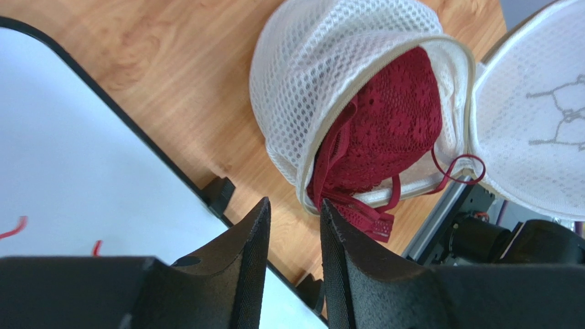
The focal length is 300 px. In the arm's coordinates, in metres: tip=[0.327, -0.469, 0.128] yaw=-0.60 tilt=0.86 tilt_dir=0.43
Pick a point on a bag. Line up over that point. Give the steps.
Bag: at (309, 61)
Going straight down, the gripper lands at: (225, 170)
Offset right in the picture ≈ 0.026 m
Offset up in the picture ≈ 0.076 m
Picture right, in the arm's axes = (cos(yaw), sin(yaw)) = (cos(-0.60), sin(-0.60)) = (0.825, -0.565)
Picture up, in the arm's axes = (-sin(yaw), cos(yaw)) = (0.565, 0.825)
Move = offset right × picture right + offset up × picture up = 0.026 × (0.825, -0.565) + 0.076 × (0.565, 0.825) = (0.064, 0.048) m
Target = tip + move = (0.327, -0.469) + (0.064, 0.048) = (0.391, -0.421) m
Distance to move = √(0.064² + 0.048²) = 0.080 m
Already lined up (within 0.02 m)? 0.080 ≥ 0.02, so no
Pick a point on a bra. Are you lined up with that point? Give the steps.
Bra: at (395, 123)
Going straight down, the gripper lands at: (225, 170)
Offset right in the picture ≈ 0.087 m
Offset up in the picture ≈ 0.040 m
Picture right, in the arm's axes = (cos(yaw), sin(yaw)) = (cos(-0.60), sin(-0.60)) = (0.825, -0.565)
Picture up, in the arm's axes = (-sin(yaw), cos(yaw)) = (0.565, 0.825)
Move = offset right × picture right + offset up × picture up = 0.087 × (0.825, -0.565) + 0.040 × (0.565, 0.825) = (0.094, -0.016) m
Target = tip + move = (0.327, -0.469) + (0.094, -0.016) = (0.421, -0.485) m
Distance to move = √(0.094² + (-0.016)²) = 0.095 m
Lined up (within 0.02 m)? 0.095 ≥ 0.02, so no
